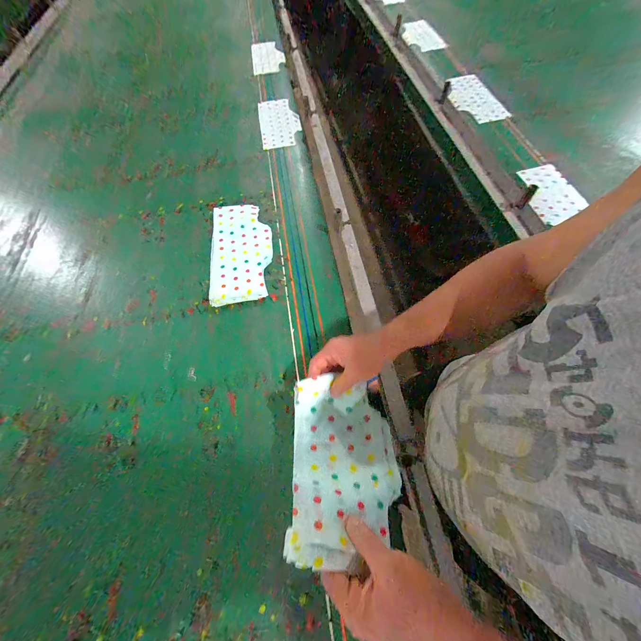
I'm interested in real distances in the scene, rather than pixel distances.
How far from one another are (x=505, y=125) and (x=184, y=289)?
110.3cm

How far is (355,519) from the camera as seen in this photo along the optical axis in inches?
12.80

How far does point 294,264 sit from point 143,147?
28.81 inches

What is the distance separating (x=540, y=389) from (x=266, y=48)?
1.751 m

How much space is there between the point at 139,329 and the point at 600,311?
29.09 inches

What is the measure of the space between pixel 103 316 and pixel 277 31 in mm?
1490

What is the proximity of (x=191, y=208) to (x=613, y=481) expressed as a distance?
0.906 metres

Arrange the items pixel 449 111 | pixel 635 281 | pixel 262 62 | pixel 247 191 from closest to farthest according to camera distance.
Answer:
pixel 635 281 → pixel 247 191 → pixel 449 111 → pixel 262 62

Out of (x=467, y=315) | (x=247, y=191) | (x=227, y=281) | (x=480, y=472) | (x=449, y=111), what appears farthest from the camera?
(x=449, y=111)

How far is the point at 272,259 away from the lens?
25.43 inches

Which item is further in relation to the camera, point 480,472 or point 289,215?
point 289,215

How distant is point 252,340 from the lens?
1.885 feet

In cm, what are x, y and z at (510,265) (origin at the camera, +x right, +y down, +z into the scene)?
(25.8, -7.5, 36.9)

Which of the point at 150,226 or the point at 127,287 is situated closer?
the point at 127,287

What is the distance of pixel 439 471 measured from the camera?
359mm

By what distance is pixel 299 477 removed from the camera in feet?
1.184

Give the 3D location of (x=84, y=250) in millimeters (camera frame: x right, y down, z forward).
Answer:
(-632, -188, 728)

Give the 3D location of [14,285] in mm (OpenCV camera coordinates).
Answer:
(-786, -91, 700)

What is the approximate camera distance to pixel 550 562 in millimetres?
228

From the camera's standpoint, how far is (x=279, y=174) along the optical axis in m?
0.798

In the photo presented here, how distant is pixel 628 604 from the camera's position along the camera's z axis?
0.176 m

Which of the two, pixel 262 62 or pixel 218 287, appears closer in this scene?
pixel 218 287

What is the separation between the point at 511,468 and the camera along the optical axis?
254mm
